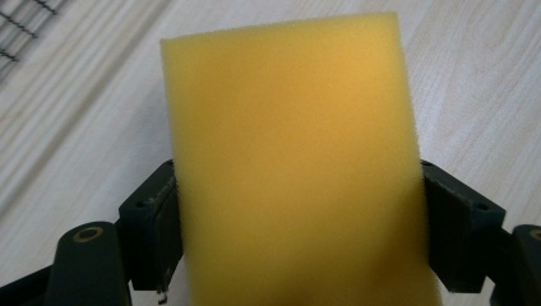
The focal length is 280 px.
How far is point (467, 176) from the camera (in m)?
0.132
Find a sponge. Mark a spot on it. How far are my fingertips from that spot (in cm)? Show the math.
Where the fingertips would meet: at (294, 171), depth ~ 11.4 cm
Sponge: at (294, 145), depth ~ 7.3 cm
Forward = object depth - fingertip depth = 7.3 - 11.4 = -4.1 cm
Right of the fingertips ~ -0.3 cm
Down from the fingertips ~ -0.9 cm
Distance = sqrt(forward**2 + right**2 + down**2) = sqrt((-4.1)**2 + (-0.3)**2 + (-0.9)**2) = 4.2 cm
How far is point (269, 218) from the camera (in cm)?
7.3
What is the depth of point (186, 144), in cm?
7.6
